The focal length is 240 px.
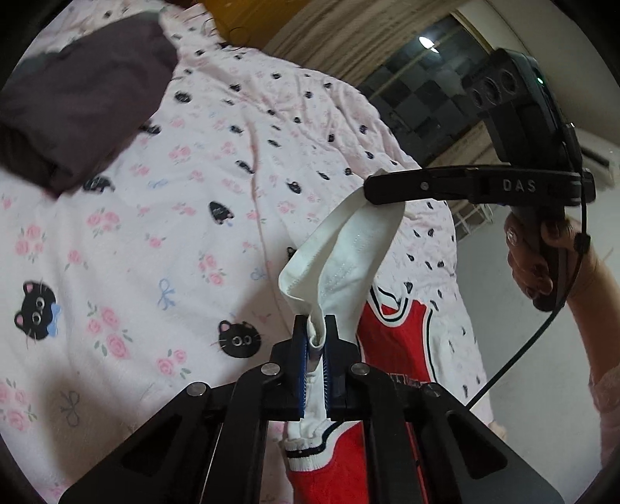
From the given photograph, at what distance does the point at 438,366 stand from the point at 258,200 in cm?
38.1

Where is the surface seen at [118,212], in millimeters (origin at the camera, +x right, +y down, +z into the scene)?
(-143, -37, 133)

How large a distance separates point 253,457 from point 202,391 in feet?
0.105

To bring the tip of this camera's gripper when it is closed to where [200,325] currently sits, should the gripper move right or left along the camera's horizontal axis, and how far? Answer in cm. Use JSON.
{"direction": "left", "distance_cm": 6.9}

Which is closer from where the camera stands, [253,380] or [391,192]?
[253,380]

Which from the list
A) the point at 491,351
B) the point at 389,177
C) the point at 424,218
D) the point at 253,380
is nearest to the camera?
the point at 253,380

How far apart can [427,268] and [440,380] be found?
0.379m

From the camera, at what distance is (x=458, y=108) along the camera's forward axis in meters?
1.441

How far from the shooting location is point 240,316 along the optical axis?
0.533ft

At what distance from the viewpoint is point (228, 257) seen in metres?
0.190

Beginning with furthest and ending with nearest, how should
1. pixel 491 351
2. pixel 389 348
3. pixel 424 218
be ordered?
pixel 491 351, pixel 424 218, pixel 389 348

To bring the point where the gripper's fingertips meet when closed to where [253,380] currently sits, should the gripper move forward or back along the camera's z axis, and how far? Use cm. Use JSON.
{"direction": "back", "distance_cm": 6.0}

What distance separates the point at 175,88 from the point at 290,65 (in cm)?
53.0

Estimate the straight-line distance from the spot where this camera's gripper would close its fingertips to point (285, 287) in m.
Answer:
0.026

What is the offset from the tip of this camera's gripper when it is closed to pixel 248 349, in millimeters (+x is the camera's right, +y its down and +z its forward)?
(-42, 24, 19)

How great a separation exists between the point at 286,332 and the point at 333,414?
12.3cm

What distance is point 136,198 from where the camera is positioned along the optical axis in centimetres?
15.6

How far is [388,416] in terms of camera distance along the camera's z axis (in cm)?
5.4

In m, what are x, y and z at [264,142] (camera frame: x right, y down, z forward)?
(-0.085, -0.220, 0.393)

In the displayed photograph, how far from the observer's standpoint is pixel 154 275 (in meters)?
0.129

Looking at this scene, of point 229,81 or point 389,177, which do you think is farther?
point 229,81

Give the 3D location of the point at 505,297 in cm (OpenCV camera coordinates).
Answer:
(133.6, 23.9, 122.7)

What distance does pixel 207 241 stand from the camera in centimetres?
18.3

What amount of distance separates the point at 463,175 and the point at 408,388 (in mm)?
105

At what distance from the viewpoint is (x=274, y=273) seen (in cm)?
21.7

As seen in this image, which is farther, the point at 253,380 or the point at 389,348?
the point at 389,348

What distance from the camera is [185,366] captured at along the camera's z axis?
0.373ft
